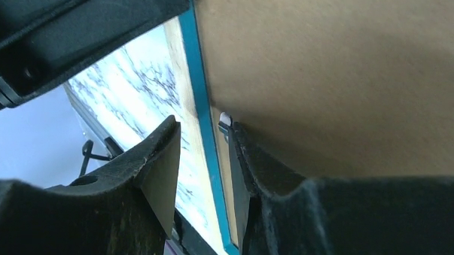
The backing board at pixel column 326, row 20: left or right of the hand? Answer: Pretty sure it's right.
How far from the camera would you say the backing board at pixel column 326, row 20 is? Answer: Its depth is about 88 mm.
